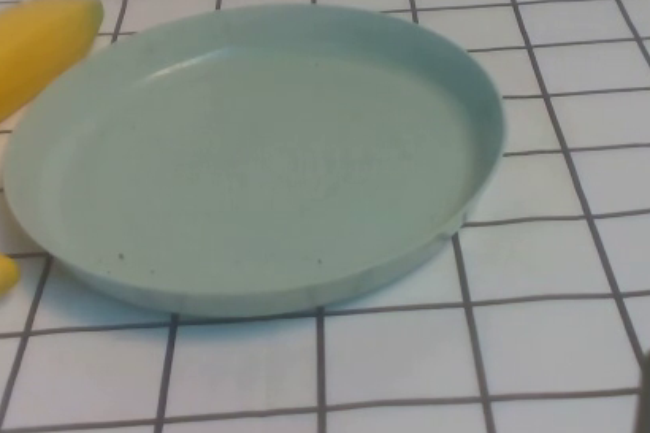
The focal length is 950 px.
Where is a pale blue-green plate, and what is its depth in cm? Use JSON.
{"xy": [252, 160], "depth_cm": 37.0}
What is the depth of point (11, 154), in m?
0.354
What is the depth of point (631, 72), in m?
0.417
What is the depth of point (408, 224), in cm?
34.0
